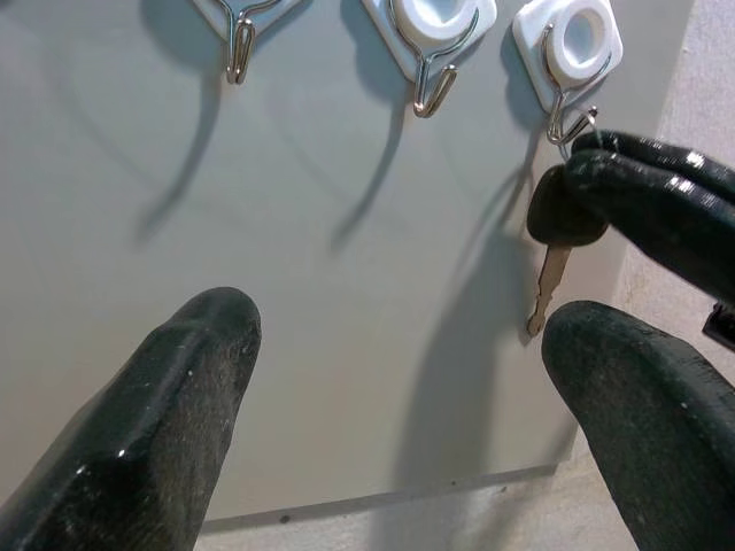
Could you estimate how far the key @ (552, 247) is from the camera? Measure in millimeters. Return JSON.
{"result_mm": 191}
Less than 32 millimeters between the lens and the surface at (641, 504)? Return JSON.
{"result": false}
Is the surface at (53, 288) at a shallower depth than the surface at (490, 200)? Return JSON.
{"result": true}
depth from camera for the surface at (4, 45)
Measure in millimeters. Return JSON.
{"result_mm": 118}
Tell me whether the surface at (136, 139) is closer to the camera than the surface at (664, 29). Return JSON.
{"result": true}
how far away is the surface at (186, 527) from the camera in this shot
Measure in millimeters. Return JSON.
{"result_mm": 69}
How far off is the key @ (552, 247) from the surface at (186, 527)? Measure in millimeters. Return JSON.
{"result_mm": 166}
